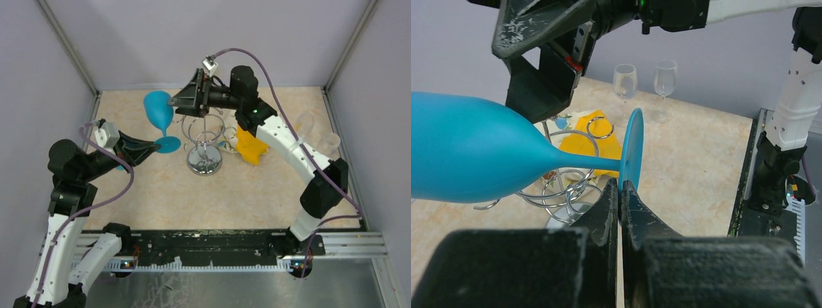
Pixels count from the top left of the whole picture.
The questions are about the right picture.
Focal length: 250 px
Operator: Need the farther of the spot at pixel <783, 151> and the spot at pixel <606, 164> from the camera.
Robot: That would be the spot at pixel <783, 151>.
Operator: Does the spot at pixel <785, 59> lie beyond 40cm of the camera? (yes/no)
Robot: Yes
Operator: I want to know how far the spot at pixel <698, 55> is from the camera.
Robot: Roughly 79.6cm.
Operator: What's the distance from my viewpoint to the spot at pixel <776, 158>?
Robot: Its depth is about 50.8cm.
